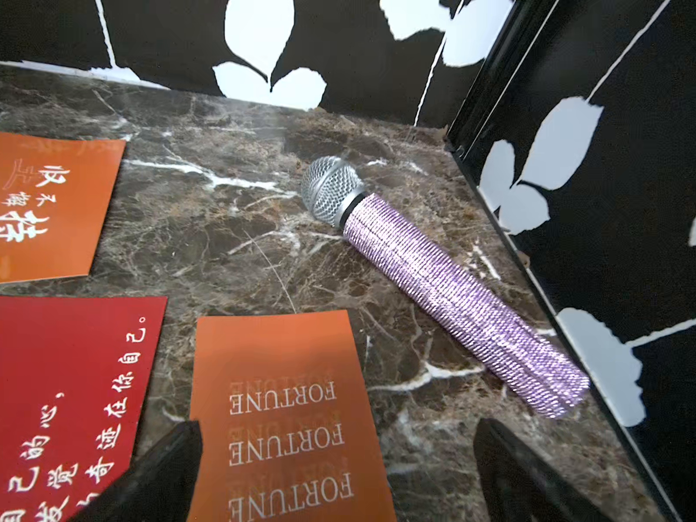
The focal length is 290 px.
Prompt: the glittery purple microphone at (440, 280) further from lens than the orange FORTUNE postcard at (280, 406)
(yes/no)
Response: Yes.

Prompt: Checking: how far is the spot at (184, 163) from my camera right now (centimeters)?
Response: 26.3 cm.

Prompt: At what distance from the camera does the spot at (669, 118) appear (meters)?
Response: 0.271 m.

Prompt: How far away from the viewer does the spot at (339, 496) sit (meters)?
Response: 0.148 m.

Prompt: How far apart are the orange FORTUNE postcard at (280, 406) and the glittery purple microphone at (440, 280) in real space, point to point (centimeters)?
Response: 13.4 cm.

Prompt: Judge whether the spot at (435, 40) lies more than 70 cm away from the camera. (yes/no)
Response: No.

